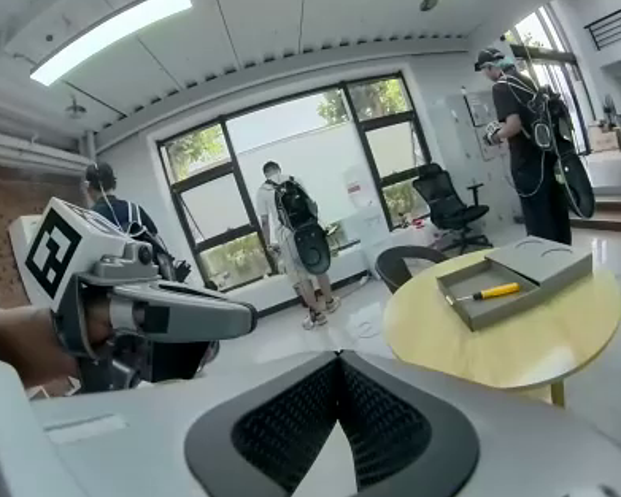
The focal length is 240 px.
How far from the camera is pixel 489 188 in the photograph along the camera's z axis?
2.486 metres

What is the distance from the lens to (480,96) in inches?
90.79

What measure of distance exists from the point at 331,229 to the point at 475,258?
8.043 feet

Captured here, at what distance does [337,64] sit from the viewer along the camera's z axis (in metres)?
2.543

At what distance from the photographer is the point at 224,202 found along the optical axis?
3028mm

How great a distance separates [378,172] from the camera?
10.109 feet

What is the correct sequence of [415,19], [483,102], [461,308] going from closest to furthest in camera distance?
1. [461,308]
2. [415,19]
3. [483,102]

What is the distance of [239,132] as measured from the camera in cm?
287.8

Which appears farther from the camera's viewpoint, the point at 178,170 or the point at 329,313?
the point at 178,170

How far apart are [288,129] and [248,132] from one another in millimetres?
513

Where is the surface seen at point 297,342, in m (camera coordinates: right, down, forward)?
(-0.124, 0.835, 2.085)

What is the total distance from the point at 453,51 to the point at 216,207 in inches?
162.98

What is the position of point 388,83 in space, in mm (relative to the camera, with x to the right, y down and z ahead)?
(1062, -2373, 2878)

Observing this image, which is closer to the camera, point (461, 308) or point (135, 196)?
point (461, 308)

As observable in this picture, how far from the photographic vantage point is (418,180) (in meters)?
2.641

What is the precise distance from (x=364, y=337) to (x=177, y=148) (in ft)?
10.367

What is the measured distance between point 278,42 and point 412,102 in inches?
78.16

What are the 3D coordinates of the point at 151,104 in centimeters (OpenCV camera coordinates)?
(-196.7, -169.6, 239.8)

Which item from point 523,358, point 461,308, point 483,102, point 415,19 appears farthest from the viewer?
point 483,102

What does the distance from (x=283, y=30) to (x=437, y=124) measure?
7.103 feet

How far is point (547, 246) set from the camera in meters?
0.466

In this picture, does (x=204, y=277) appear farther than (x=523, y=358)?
Yes

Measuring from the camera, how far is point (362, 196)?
2.576 meters
